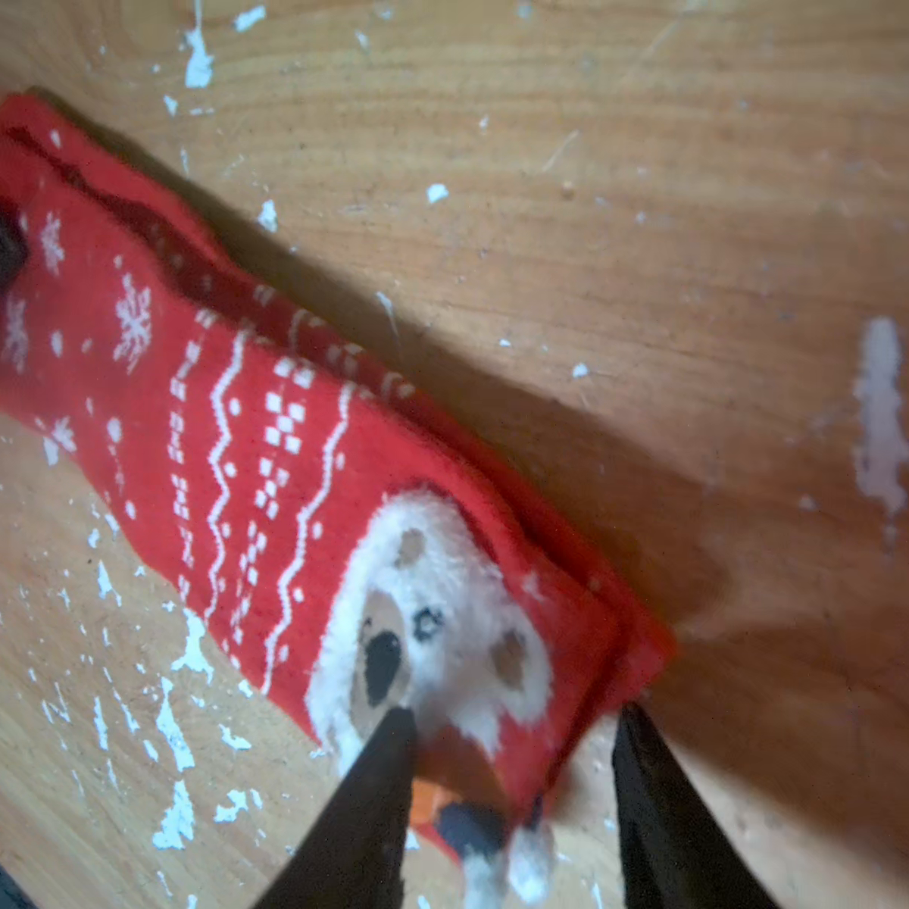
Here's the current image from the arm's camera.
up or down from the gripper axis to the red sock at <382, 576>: up
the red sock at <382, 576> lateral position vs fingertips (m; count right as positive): -0.027
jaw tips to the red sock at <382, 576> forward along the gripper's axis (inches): 0.7
